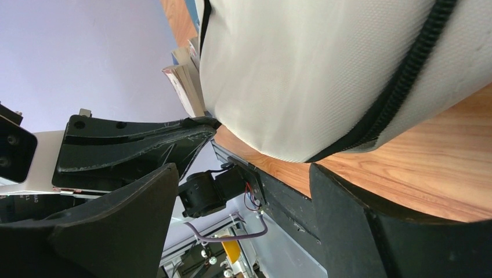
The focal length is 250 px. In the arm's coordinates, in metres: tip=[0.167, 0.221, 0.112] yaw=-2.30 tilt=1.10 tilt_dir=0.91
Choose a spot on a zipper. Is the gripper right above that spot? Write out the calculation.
Zipper: pixel (383, 110)
Where the gripper would land: (277, 148)
Offset right in the image ≈ 0.034 m
Offset up in the image ≈ 0.056 m
Image right, in the arm's axes = (cos(yaw), sin(yaw)) = (cos(-2.30), sin(-2.30)) = (-0.666, -0.746)
Image up, in the arm's axes = (-sin(yaw), cos(yaw)) = (0.746, -0.666)
Move = offset right × image right + offset up × image up = 0.034 × (-0.666, -0.746) + 0.056 × (0.746, -0.666) = (0.019, -0.063) m
Target = tip + move = (0.167, 0.221) + (0.019, -0.063) = (0.186, 0.158) m
Distance to move = √(0.019² + (-0.063)²) = 0.066 m
Lined up (within 0.02 m)? 0.066 ≥ 0.02, so no
